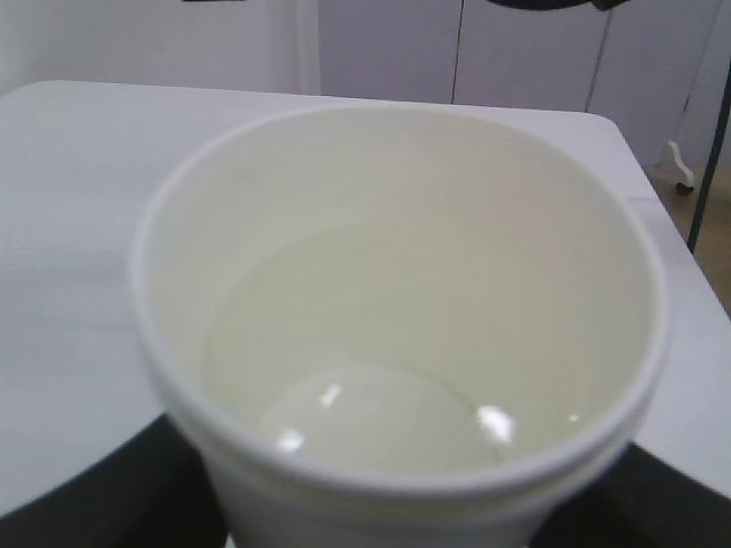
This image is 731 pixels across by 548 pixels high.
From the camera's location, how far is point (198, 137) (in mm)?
473

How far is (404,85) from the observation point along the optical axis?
5.191ft

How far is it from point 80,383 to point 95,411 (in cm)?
2.0

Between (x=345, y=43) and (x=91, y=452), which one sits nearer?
(x=91, y=452)

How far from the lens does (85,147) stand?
45.3 centimetres

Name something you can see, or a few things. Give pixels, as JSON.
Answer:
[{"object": "paper cup", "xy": [400, 307]}]

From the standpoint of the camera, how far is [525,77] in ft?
5.152

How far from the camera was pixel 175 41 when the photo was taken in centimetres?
67.0

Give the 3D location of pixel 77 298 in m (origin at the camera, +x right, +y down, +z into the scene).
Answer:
(-0.150, 0.022, 0.294)

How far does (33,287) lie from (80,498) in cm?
27.4

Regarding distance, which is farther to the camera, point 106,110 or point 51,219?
point 106,110

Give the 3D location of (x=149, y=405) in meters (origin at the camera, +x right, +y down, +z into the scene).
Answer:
(-0.090, 0.063, 0.235)

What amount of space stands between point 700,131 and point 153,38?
1584 millimetres

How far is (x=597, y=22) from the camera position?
4.874 feet

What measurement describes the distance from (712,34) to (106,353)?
1733mm

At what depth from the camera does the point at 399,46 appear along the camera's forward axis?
1.523 metres

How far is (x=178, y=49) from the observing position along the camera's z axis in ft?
2.222

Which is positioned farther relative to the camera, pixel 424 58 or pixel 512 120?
pixel 424 58
